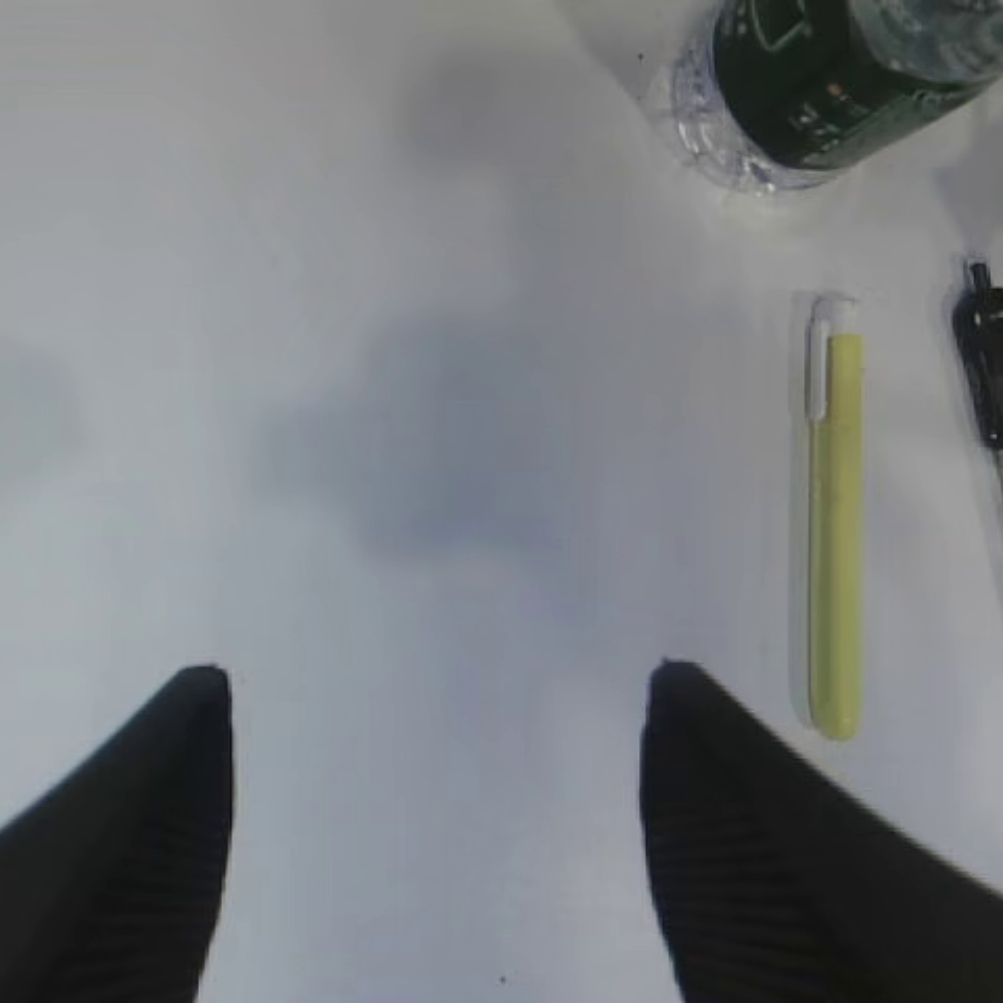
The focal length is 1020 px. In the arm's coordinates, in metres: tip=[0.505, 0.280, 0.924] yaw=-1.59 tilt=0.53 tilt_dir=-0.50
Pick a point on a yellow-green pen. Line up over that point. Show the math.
Yellow-green pen: pixel (834, 366)
Going straight down, the gripper lands at: (276, 643)
Offset right in the image ~ 0.161 m
Offset up in the image ~ 0.080 m
Image right, in the arm's axes = (cos(yaw), sin(yaw)) = (cos(-1.59), sin(-1.59)) = (-0.019, -1.000)
Image up, in the arm's axes = (-sin(yaw), cos(yaw)) = (1.000, -0.019)
Move = offset right * image right + offset up * image up = 0.161 * (-0.019, -1.000) + 0.080 * (1.000, -0.019) = (0.077, -0.163) m
New position = tip + move = (0.505, 0.280) + (0.077, -0.163) = (0.582, 0.117) m
Length of the move = sqrt(0.077**2 + (-0.163)**2) = 0.180 m
Lined up already (within 0.02 m)? 0.180 >= 0.02, so no
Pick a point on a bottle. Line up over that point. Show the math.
Bottle: pixel (784, 92)
Going straight down, the gripper lands at: (276, 643)
Offset right in the image ~ 0.120 m
Offset up in the image ~ 0.141 m
Image right, in the arm's axes = (cos(yaw), sin(yaw)) = (cos(-1.59), sin(-1.59)) = (-0.019, -1.000)
Image up, in the arm's axes = (-sin(yaw), cos(yaw)) = (1.000, -0.019)
Move = offset right * image right + offset up * image up = 0.120 * (-0.019, -1.000) + 0.141 * (1.000, -0.019) = (0.139, -0.123) m
New position = tip + move = (0.505, 0.280) + (0.139, -0.123) = (0.644, 0.157) m
Length of the move = sqrt(0.139**2 + (-0.123)**2) = 0.186 m
Lined up already (within 0.02 m)? 0.186 >= 0.02, so no
